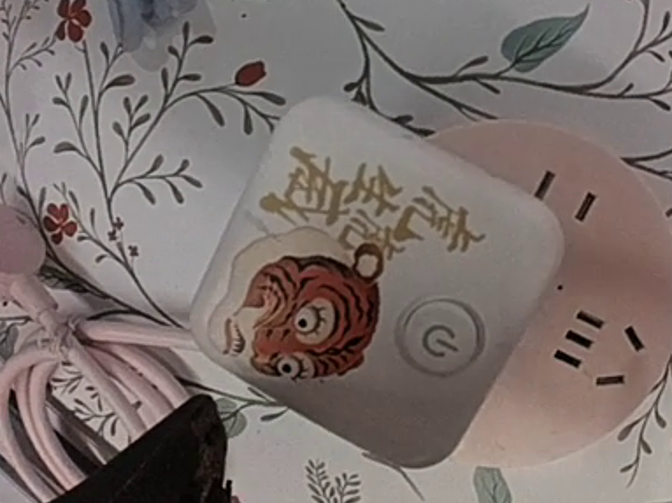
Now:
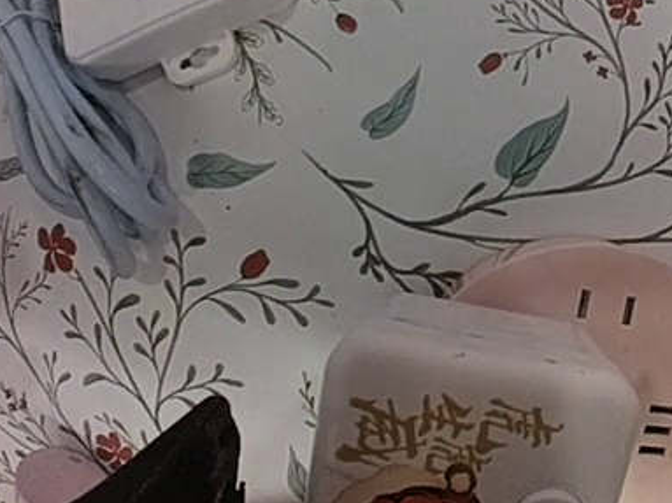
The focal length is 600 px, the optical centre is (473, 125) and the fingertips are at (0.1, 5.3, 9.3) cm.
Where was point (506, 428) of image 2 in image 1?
[428, 221]
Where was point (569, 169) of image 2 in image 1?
[570, 70]
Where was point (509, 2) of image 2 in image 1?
out of view
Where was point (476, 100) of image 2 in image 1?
out of view
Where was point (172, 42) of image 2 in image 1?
out of view
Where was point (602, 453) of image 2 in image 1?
[514, 278]
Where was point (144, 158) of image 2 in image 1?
out of view
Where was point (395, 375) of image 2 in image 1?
[342, 140]
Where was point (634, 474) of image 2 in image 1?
[547, 377]
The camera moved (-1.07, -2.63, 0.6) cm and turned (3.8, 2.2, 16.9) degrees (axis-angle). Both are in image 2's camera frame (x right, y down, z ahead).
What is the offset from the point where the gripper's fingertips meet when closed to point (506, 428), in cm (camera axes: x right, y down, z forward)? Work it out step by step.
Same point in image 1: (428, 221)
Lens distortion: too large to triangulate
Estimated depth ≈ 9.2 cm
Right of the camera ≈ 0.6 cm
Down from the camera ≈ 5.1 cm
Offset = (right, down, depth) − fingertips = (0.6, 5.1, 9.2) − (0.1, 5.3, 9.3) = (0.5, -0.2, -0.1) cm
Between the fingers? yes
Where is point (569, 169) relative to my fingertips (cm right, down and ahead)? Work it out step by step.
Same point in image 1: (570, 70)
Lens distortion: small
Without the rotation = (570, 70) rotated by (-3.8, -2.2, -16.9) degrees = (532, 87)
Disparity in y = 87 − 169 = -82 px
Pixels from centre = 87 − 125 = -38 px
Depth = (focal length × move down − pixels from centre × move ahead) ÷ disparity = (600 × (-2.63) − (-38) × 0.6) ÷ (-82) = (-1578 − (-22.8)) ÷ (-82) = -1555.2 ÷ (-82) = 19.0 cm
Right of the camera = (x − centre x) × depth ÷ focal length = (569 − 473) × 19.0 ÷ 600 = 3.0 cm
Down from the camera = (y − centre y) × depth ÷ focal length = (169 − 125) × 19.0 ÷ 600 = 1.4 cm
Offset = (right, down, depth) − fingertips = (3.0, 1.4, 19.0) − (0.1, 5.3, 9.3) = (2.9, -3.9, 9.7) cm
Between the fingers? no
